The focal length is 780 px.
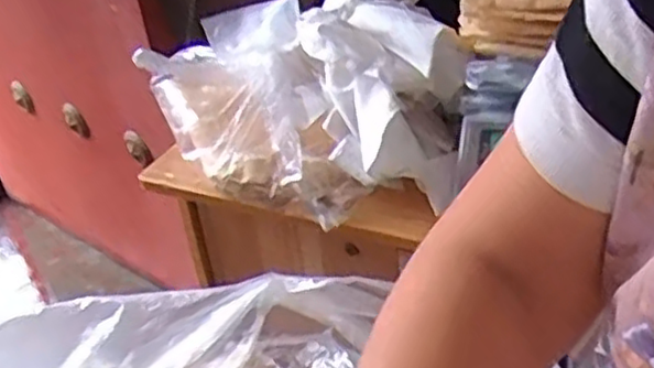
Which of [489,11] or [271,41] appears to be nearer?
[489,11]

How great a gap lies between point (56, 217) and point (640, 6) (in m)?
2.659

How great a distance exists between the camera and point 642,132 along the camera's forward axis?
0.275 m

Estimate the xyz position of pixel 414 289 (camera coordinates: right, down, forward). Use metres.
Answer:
(0.041, 0.049, 0.363)

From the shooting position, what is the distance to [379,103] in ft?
2.761

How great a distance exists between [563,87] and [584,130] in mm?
21

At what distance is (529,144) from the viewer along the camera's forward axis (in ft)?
1.066

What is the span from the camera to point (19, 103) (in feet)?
6.714

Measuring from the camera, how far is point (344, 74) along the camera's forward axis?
0.899 m

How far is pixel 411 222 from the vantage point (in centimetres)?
87.3

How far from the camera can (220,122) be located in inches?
36.54

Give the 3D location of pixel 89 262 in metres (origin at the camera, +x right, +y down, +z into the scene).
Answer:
(-0.704, 0.234, 2.339)

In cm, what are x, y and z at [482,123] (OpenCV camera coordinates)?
(16.8, -6.5, 83.5)

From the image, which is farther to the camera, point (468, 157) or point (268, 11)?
point (268, 11)

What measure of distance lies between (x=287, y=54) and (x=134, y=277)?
63.07 inches

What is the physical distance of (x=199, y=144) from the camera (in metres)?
0.924

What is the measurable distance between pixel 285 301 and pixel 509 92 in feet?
1.106

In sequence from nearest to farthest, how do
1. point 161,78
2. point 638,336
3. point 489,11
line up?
point 638,336, point 489,11, point 161,78

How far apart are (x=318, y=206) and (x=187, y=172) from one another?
0.229m

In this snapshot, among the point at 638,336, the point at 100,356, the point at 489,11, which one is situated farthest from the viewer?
the point at 489,11

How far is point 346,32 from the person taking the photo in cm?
85.3

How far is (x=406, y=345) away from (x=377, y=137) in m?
0.470

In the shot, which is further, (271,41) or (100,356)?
(271,41)
